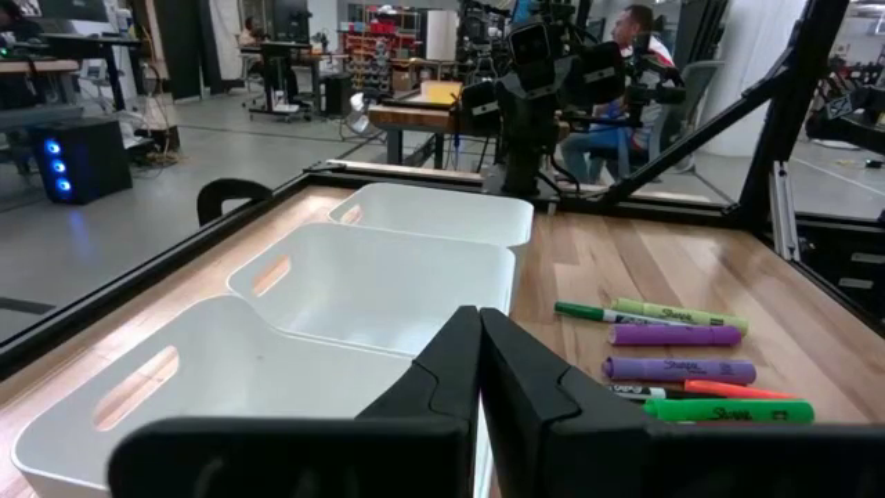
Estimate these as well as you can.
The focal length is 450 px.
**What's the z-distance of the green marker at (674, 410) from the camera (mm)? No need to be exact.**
313

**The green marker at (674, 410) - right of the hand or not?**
Yes

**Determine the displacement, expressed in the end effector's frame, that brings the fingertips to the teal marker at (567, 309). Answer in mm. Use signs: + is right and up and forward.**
+109, -147, +298

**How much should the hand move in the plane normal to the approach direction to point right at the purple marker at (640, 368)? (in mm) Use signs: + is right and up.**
+144, -152

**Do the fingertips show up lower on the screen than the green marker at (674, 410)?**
No

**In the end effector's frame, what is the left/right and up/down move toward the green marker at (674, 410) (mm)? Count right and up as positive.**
+150, -156

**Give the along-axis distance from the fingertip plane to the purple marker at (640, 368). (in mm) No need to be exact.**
205

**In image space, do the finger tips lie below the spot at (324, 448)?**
No

